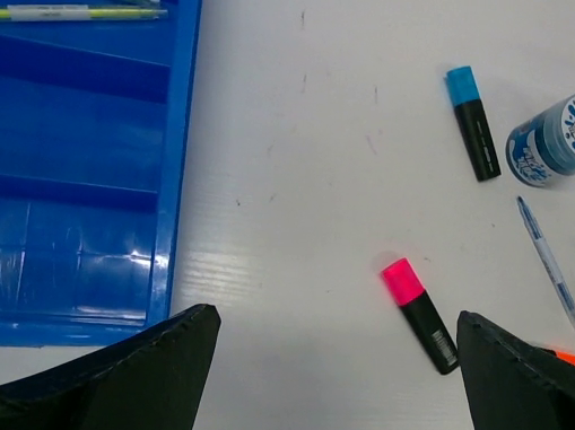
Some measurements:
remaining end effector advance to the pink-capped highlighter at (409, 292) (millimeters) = 135
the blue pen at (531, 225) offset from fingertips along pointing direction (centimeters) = 22.4
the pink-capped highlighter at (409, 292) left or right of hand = right
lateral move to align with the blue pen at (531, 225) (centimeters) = 17.7 to the right
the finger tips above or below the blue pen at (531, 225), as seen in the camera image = below
